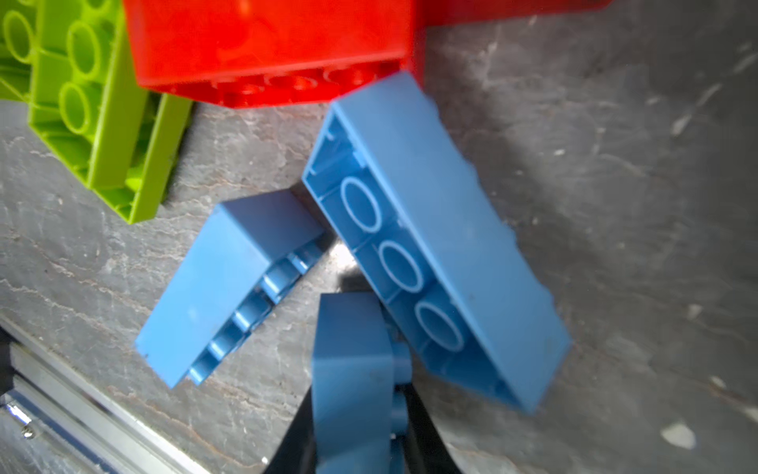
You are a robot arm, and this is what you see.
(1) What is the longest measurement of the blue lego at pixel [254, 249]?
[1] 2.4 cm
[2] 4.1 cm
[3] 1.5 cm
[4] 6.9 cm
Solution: [4]
